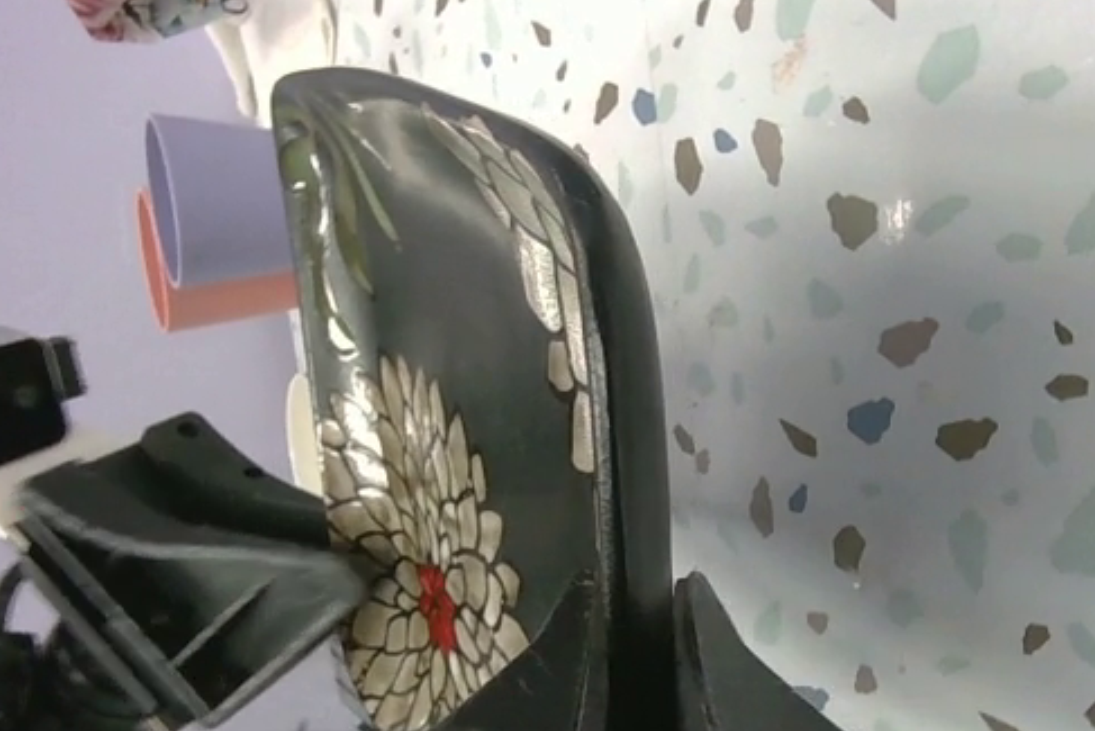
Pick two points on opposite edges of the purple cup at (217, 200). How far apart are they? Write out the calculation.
True span ≈ 7.7 cm
Endpoints: (205, 121), (229, 279)
Span in pixels = √((229 - 205)² + (279 - 121)²) = 160 px
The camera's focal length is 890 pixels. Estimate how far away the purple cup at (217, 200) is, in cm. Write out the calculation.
Depth = focal length × true span / span in pixels = 890 × 7.7 / 160 = 42.8 cm
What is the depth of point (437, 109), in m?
0.160
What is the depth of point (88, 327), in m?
0.740
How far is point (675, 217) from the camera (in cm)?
31.2
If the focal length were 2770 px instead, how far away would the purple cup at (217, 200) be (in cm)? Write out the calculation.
Depth = focal length × true span / span in pixels = 2770 × 7.7 / 160 = 133.3 cm
